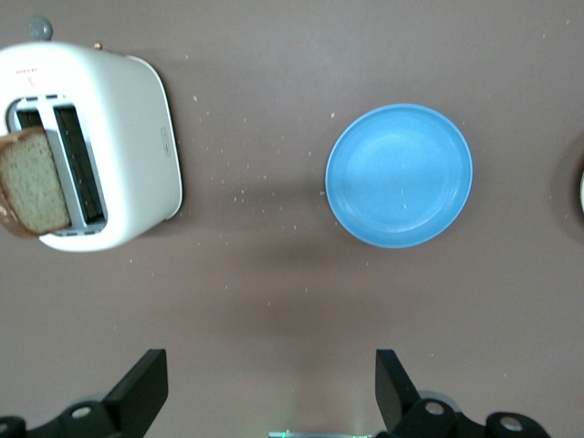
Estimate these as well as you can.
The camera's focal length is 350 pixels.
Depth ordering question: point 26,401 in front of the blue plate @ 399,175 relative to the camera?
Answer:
No
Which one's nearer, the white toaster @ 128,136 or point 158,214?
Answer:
Between the white toaster @ 128,136 and point 158,214, the lens is nearest to the white toaster @ 128,136.
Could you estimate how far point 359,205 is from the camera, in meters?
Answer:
The z-distance from the camera to point 359,205 is 0.516 m.
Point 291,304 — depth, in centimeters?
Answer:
The z-distance from the camera to point 291,304 is 58.6 cm.
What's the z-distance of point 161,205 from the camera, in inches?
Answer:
Looking through the camera, point 161,205 is about 18.6 in away.
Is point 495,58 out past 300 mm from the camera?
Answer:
Yes
